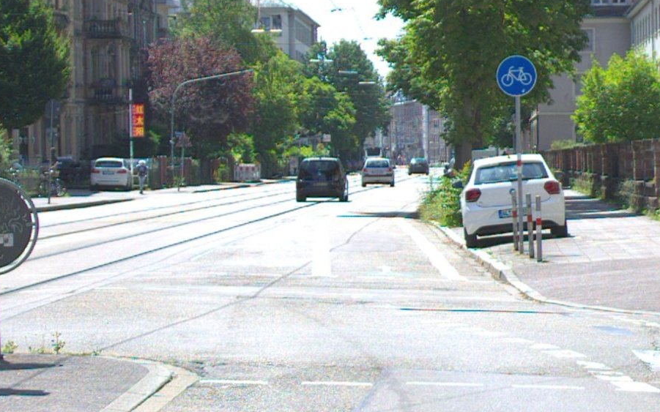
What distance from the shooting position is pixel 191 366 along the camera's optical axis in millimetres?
17886

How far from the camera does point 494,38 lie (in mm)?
57654

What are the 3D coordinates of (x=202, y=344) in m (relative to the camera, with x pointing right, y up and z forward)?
(-1.00, -1.09, 19.94)

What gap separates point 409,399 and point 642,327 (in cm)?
705

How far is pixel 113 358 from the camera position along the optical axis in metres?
18.1

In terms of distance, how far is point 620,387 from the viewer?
1710cm

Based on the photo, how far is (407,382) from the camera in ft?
56.3

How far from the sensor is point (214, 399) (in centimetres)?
1599

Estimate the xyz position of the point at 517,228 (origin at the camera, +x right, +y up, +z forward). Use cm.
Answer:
(308, -37, 4115)

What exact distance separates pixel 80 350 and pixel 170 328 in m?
3.65

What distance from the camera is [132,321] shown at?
75.4 feet

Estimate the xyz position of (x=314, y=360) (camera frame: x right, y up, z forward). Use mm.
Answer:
(-115, -1129, 18520)

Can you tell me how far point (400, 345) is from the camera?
66.0 feet

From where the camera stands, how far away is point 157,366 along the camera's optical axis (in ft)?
57.6
